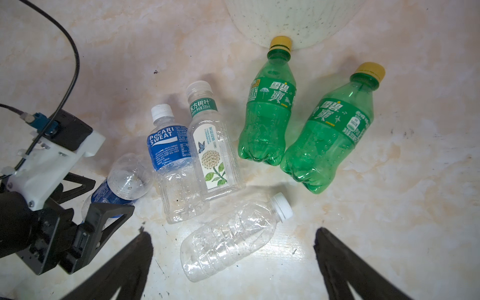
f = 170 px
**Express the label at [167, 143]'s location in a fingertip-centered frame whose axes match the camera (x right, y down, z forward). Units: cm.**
[-8.8, -5.0, 13.5]

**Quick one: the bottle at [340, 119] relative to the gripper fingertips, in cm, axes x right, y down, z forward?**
[12.0, -7.4, 9.0]

